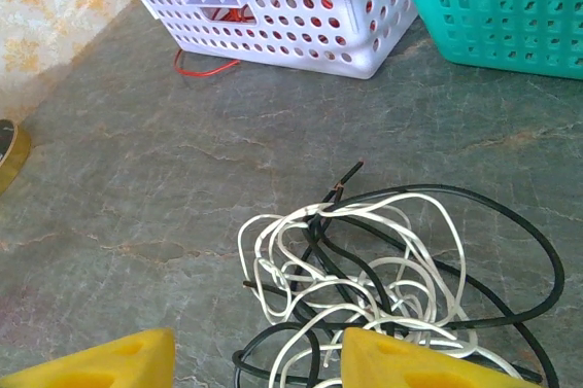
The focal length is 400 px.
The teal basket at (502, 11) — how far ahead of the fingertips along the approach axis? Write numbers in words.
One hundred fifty-four millimetres
Where does the white basket at (337, 29) sit, left or right, with respect to the gripper?
Right
Alignment to the teal basket at (502, 11), two components please: lateral and vertical. Write numbers in words.
One hundred twenty-three millimetres right / sixty-eight millimetres up
Would you say the end effector should go up or down, in its camera view, to point directly at the white basket at (337, 29)?
Up
how far do I still have to push forward to be even with the white basket at (337, 29)
Write numbers in words.
Two hundred fifteen millimetres
